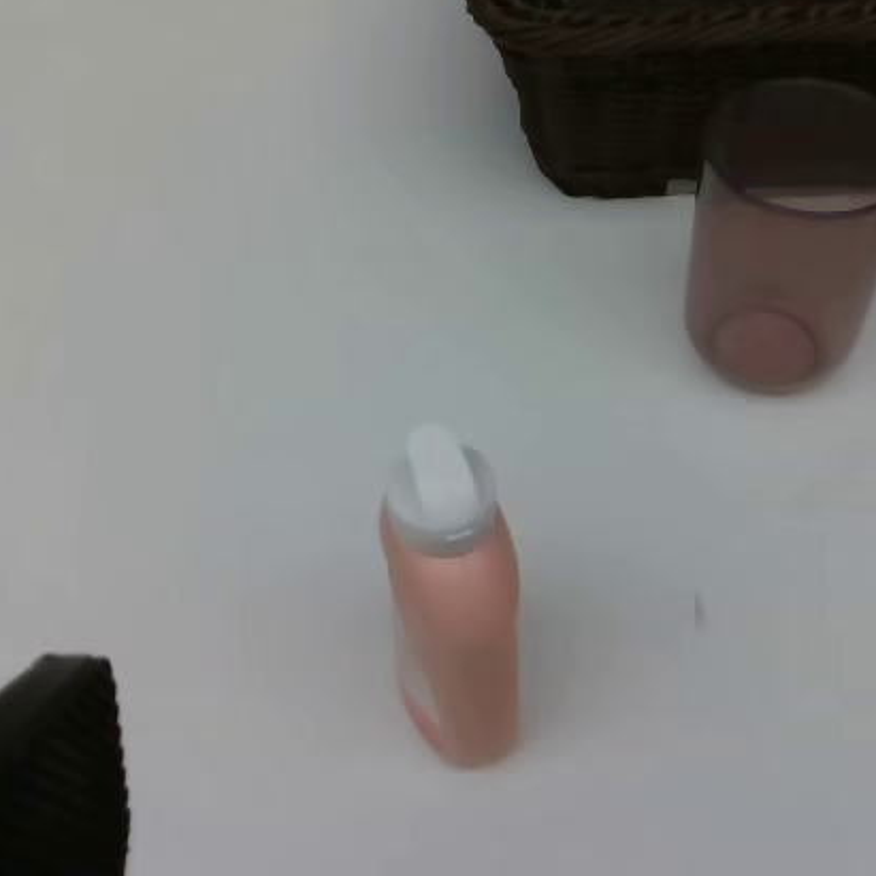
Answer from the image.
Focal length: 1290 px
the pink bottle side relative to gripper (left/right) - left
